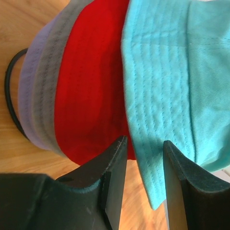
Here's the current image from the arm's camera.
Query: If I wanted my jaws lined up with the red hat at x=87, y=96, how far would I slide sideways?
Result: left 3.9 centimeters
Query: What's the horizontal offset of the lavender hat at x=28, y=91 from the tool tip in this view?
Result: left 9.3 centimeters
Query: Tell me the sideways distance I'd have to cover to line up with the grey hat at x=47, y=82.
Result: left 7.3 centimeters
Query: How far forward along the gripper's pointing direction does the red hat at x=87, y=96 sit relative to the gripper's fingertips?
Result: around 1.9 centimeters
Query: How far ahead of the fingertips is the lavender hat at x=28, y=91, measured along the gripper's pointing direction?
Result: around 3.7 centimeters
